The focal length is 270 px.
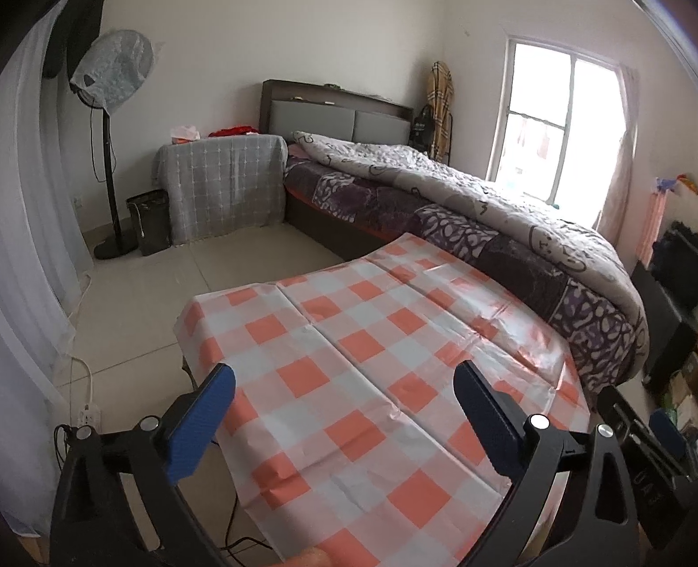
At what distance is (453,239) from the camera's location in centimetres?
75.7

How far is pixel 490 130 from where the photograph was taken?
7.121 ft

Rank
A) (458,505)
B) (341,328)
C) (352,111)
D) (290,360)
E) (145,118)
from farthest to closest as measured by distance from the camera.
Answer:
(352,111) > (145,118) > (341,328) > (290,360) > (458,505)

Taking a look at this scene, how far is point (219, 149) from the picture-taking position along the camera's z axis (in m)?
1.10

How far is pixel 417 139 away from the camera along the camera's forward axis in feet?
7.63

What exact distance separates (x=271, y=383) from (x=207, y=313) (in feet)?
0.65

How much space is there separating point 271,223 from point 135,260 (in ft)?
2.59

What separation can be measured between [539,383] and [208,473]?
0.67 m

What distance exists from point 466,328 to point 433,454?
0.897ft

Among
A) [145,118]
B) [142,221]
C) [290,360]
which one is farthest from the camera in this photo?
[145,118]

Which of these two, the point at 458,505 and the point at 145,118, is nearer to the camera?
the point at 458,505

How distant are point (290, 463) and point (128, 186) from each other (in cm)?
180.3

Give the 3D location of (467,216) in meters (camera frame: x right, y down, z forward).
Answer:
(0.388, -0.221, 0.821)

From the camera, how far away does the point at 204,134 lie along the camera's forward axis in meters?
1.37

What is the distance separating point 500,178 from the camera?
7.769 feet

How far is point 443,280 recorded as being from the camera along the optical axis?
0.61 m

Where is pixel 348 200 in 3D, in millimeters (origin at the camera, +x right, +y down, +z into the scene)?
(-1, -333, 1065)

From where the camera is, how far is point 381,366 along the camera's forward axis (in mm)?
390

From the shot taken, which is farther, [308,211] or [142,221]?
[308,211]

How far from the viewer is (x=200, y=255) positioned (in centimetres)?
113.0

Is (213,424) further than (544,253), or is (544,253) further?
(544,253)

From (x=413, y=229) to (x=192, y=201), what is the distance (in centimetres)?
103.6

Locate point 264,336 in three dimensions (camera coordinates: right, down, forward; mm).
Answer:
(-133, 84, 411)
